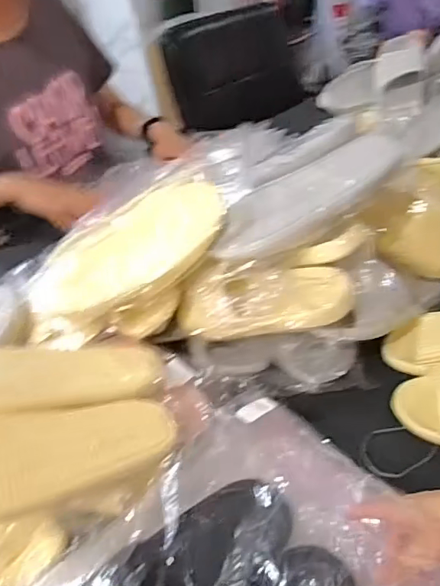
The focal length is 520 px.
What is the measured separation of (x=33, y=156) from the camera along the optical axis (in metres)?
1.173

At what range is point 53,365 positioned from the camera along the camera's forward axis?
0.608 meters

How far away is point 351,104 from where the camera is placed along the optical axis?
1.258 m

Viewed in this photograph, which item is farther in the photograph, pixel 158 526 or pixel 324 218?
pixel 324 218

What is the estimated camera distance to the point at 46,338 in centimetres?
70.6

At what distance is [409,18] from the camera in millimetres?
1976

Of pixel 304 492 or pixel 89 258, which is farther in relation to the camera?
pixel 89 258

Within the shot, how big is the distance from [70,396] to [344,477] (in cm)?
30.2

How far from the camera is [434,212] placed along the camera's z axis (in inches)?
27.10

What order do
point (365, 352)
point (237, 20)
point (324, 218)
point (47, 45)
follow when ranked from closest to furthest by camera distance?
point (324, 218)
point (365, 352)
point (47, 45)
point (237, 20)

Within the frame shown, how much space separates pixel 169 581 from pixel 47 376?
0.910 feet

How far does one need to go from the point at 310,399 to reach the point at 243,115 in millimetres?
1661

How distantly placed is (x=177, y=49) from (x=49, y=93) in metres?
0.790

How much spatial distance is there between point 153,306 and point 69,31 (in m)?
0.810

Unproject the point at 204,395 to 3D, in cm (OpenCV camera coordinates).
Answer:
(-1.7, 12.6, 62.6)

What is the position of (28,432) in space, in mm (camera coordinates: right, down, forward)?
(-184, 139, 528)

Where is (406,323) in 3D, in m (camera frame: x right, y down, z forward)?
(0.247, 0.042, 0.666)

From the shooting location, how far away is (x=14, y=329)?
0.733 m

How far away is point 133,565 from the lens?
0.407 meters

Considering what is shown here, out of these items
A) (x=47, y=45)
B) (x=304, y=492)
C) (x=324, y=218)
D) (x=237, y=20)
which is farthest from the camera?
(x=237, y=20)

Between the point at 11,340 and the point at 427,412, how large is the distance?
542 mm

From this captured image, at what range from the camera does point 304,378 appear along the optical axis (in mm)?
666
